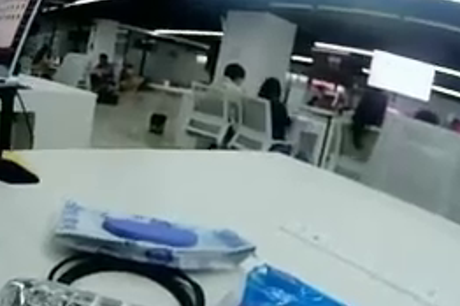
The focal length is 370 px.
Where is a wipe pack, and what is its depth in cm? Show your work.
Position in the image: (97, 231)
Edges: (58, 222), (246, 257)
Size in the image = √((246 - 58)² + (257 - 222)²) = 191 px
True size ≈ 20.0 cm
Distance from the camera = focal length · true size / size in the image = 370 · 20.0 / 191 = 38.7 cm
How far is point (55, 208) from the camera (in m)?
0.479
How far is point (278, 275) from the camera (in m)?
0.282
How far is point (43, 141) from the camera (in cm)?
203.0
